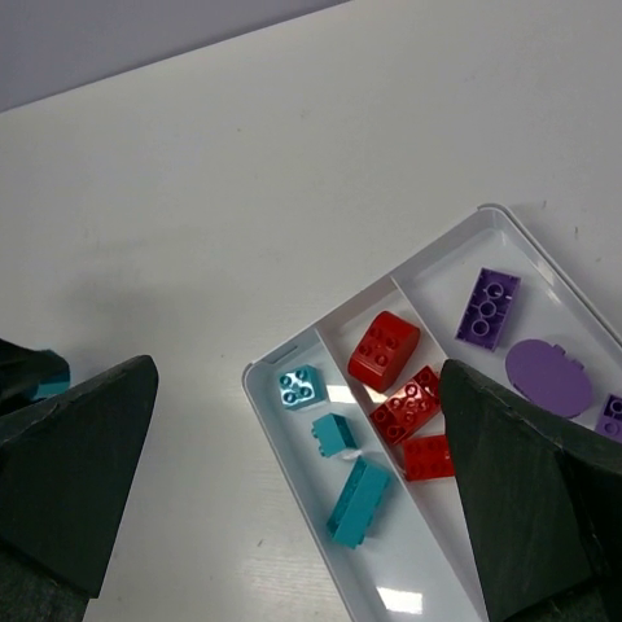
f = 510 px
Viewed from the camera, which direction does the small teal brick at (301, 385) move if it trades places with the purple rectangular brick at (486, 314): right or left? right
Wiping the photo from its right edge toward its left edge, which gets reached sooner, the purple rectangular brick at (486, 314) or the small teal brick at (301, 385)? the purple rectangular brick
